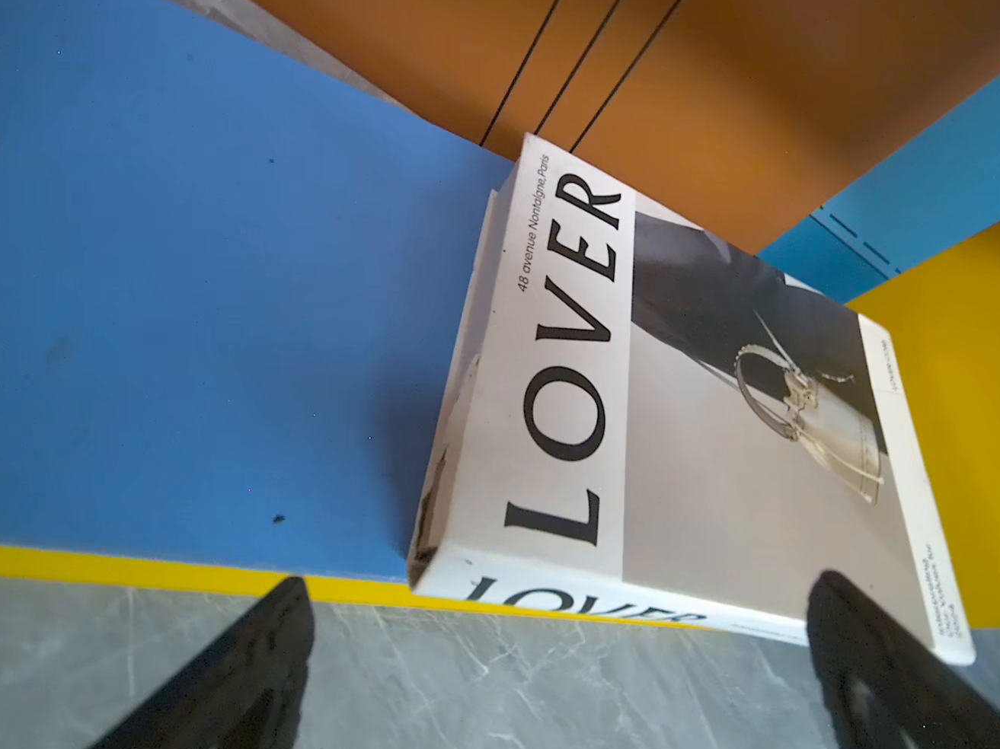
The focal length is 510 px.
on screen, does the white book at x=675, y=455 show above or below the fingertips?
above
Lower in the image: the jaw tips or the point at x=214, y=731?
the point at x=214, y=731
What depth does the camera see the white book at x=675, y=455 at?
about 8.2in
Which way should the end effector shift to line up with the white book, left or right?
right
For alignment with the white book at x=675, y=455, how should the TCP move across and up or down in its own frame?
right by 1.9in and down by 2.1in
